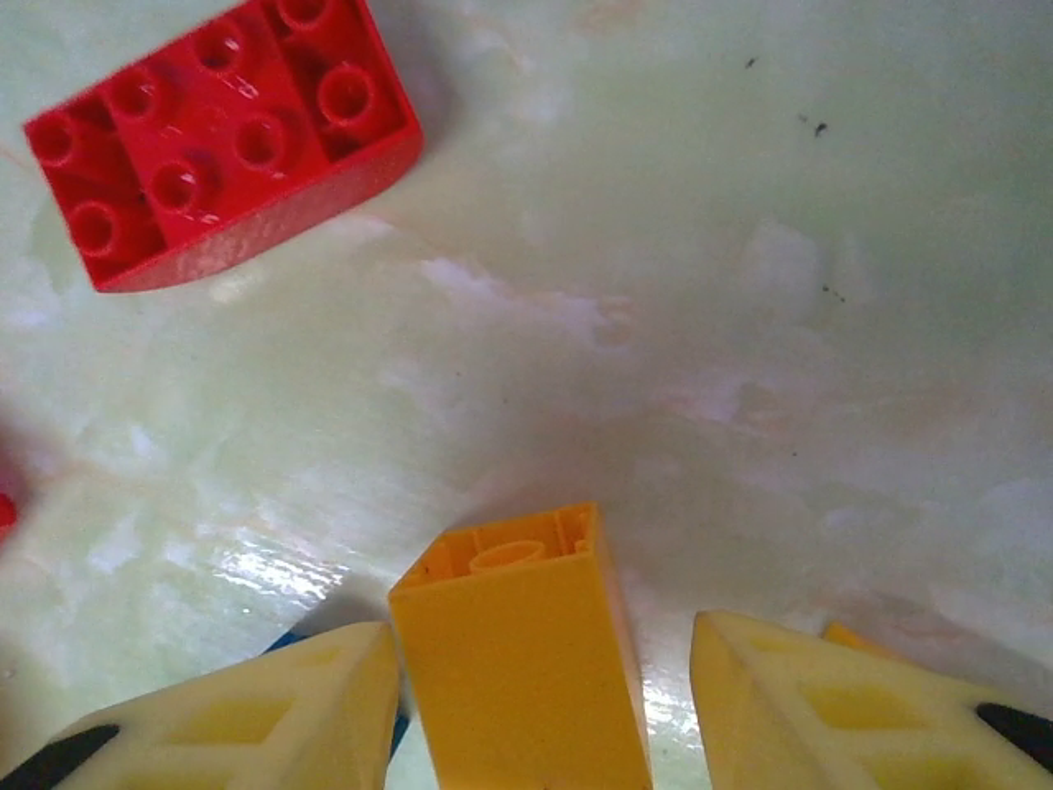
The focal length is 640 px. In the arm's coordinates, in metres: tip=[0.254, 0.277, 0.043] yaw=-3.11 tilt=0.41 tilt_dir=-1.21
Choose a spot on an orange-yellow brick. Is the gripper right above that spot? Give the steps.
Orange-yellow brick: pixel (519, 660)
Spot straight below the gripper: (543, 647)
Error right in the picture ≈ -0.004 m
Error up in the picture ≈ -0.002 m
Picture right, in the arm's axes = (cos(yaw), sin(yaw)) = (cos(-3.11), sin(-3.11)) = (-1.000, -0.032)
Picture up, in the arm's axes = (-sin(yaw), cos(yaw)) = (0.032, -1.000)
Move = error right × picture right + error up × picture up = -0.004 × (-1.000, -0.032) + (-0.002) × (0.032, -1.000) = (0.004, 0.002) m
Target = tip + move = (0.254, 0.277) + (0.004, 0.002) = (0.258, 0.279) m
Distance to move = √(0.004² + 0.002²) = 0.004 m
Lined up (within 0.02 m)? 0.004 < 0.02, so yes
